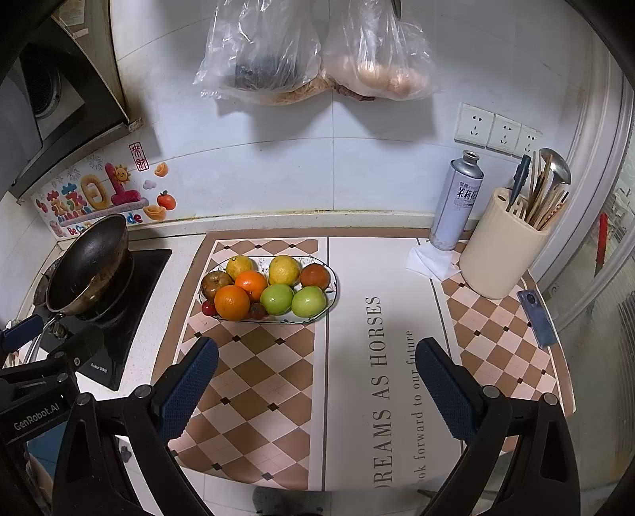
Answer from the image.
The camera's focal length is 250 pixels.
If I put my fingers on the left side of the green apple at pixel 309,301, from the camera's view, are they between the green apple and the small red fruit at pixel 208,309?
Yes.
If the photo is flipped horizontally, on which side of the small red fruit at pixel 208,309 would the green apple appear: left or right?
Left.
